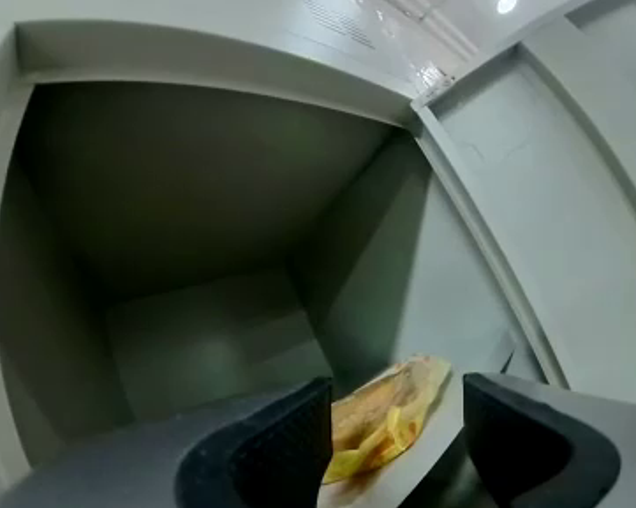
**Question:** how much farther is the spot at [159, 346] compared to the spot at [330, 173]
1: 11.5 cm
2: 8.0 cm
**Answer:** 1

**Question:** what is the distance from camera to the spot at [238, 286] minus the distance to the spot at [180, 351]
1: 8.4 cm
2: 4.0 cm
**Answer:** 1

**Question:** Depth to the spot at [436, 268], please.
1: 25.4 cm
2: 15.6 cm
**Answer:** 1

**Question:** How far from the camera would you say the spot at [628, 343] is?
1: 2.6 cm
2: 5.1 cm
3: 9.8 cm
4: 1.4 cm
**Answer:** 3

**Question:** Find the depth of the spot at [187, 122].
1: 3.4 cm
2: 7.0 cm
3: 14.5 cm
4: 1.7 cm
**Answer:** 3

